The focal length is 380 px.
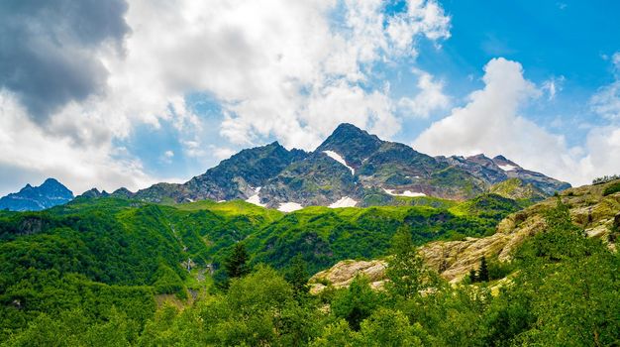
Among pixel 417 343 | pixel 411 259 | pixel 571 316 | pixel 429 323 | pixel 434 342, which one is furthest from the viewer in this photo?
pixel 411 259

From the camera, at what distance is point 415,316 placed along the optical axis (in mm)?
62656

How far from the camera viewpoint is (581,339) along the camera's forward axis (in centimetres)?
3212

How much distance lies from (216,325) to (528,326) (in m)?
52.3

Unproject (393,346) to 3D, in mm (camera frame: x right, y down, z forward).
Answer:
(8915, 18411, 40344)

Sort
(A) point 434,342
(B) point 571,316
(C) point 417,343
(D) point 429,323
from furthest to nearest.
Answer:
(D) point 429,323
(A) point 434,342
(C) point 417,343
(B) point 571,316

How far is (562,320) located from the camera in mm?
33281

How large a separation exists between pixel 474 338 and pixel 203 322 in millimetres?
54193

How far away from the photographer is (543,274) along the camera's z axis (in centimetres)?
5081

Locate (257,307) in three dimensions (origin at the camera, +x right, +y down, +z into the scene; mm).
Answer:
(-9610, 24340, 68688)

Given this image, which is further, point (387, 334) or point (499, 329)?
point (499, 329)

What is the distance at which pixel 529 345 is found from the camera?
38156mm

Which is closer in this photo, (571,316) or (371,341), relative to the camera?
(571,316)

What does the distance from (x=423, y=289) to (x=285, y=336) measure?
26267 mm

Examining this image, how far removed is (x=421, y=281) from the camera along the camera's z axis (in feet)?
234

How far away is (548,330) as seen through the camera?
32938mm

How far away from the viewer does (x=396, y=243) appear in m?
74.0

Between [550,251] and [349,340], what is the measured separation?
28185 mm

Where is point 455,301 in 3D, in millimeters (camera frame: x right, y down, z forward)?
(22784, 20140, 59469)

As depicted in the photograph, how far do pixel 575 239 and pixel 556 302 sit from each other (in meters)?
13.3

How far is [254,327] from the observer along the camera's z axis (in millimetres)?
61469

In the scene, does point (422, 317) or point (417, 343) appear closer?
point (417, 343)

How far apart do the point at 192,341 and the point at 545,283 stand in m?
55.9
